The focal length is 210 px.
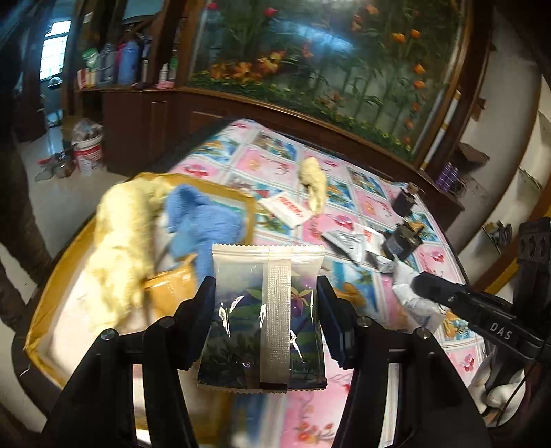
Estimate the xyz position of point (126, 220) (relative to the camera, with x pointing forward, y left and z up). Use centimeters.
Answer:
(14.7, 11.4, 0.5)

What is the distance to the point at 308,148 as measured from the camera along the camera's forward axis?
660 mm

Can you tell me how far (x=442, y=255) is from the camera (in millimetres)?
412

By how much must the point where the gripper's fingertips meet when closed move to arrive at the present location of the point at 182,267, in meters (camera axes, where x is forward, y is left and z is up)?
(0.050, 0.075, -0.003)

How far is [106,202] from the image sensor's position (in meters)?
0.15

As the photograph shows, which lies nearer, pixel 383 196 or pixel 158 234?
pixel 158 234

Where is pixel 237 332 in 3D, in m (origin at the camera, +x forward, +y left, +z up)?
(0.098, 0.014, -0.054)

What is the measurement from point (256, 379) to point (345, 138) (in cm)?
141.6

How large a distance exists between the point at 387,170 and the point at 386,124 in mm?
337

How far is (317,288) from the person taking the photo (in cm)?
10.7

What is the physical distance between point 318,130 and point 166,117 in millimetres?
1038

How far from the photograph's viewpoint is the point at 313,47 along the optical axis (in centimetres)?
93.4

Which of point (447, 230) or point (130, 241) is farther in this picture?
point (447, 230)

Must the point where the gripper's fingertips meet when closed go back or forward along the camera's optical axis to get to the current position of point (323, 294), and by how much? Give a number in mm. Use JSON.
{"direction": "back", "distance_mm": 32}

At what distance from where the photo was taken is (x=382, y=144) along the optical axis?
1.25m

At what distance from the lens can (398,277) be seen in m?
0.16

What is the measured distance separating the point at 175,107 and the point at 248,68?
1.854ft

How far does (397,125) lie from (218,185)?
1.50 m

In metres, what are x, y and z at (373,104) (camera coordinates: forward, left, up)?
(1.132, -0.739, 0.827)

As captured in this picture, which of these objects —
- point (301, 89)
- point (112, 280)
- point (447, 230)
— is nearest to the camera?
point (112, 280)

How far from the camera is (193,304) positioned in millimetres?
91

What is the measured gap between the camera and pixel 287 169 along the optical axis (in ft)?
1.63

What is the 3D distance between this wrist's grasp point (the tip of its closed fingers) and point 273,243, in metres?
0.17

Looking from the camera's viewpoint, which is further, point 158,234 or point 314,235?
point 314,235

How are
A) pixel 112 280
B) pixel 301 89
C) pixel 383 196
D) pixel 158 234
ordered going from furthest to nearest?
1. pixel 301 89
2. pixel 383 196
3. pixel 158 234
4. pixel 112 280

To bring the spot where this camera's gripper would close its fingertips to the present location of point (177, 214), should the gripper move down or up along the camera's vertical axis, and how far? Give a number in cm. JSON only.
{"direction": "up", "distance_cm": 4.8}

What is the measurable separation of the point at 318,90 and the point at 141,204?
4.516 ft
